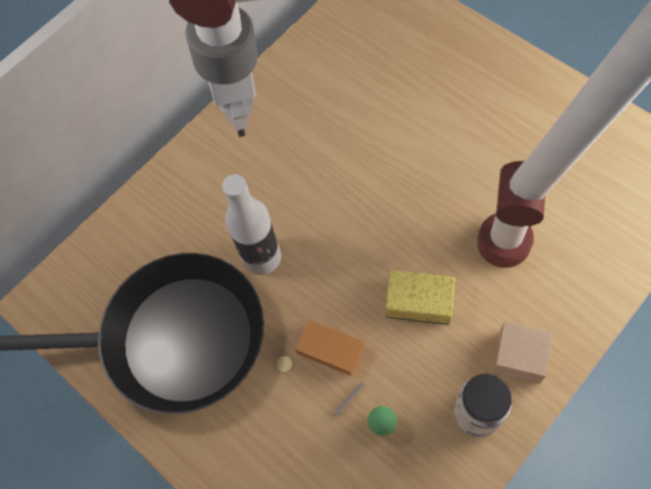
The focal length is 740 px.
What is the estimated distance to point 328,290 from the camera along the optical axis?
1.108 meters

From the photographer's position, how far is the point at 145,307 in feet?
3.654

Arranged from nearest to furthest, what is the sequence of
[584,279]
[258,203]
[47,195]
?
[258,203], [584,279], [47,195]

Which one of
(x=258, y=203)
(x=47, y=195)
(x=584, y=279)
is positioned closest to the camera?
(x=258, y=203)

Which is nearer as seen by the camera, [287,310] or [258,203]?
[258,203]

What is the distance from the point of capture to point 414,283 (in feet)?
3.482

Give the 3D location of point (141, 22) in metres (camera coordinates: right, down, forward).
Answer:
(-0.273, -0.329, 1.099)

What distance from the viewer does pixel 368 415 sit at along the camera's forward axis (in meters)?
1.005

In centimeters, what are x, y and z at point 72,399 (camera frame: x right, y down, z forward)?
(-69.8, 42.8, 203.7)

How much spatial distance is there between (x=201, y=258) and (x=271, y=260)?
0.341 feet

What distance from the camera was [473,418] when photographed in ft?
3.045

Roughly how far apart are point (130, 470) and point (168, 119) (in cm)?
107.0

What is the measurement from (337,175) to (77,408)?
4.027ft

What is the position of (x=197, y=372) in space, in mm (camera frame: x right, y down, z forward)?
(-185, 185, 1066)

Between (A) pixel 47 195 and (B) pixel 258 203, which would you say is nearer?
(B) pixel 258 203

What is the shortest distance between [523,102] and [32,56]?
755 millimetres

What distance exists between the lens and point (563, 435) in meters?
1.905

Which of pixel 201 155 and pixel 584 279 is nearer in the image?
pixel 584 279

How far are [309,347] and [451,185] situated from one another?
34.6 centimetres

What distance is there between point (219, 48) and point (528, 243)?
1.816 ft

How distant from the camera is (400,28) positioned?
1299mm

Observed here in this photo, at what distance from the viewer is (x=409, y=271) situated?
1111 mm

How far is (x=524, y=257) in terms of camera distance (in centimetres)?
108.0
